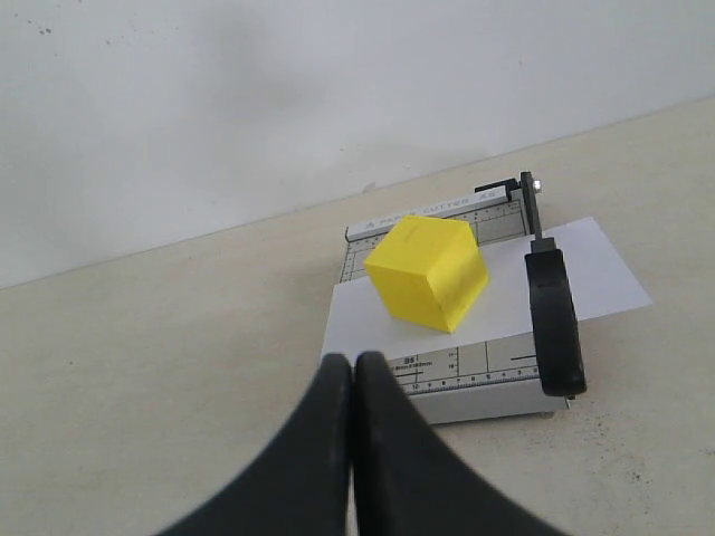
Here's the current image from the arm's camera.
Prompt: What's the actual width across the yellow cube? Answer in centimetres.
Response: 8.1 centimetres.

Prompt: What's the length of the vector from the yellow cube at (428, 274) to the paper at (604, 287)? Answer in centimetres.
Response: 14.7 centimetres.

